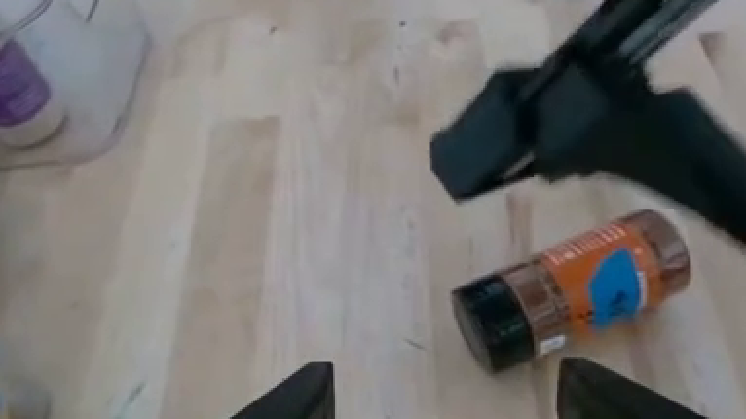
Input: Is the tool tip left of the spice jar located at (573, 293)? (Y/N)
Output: Y
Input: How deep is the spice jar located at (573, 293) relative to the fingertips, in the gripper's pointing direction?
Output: around 162 millimetres
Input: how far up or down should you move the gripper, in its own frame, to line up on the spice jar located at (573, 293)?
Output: 49 millimetres down
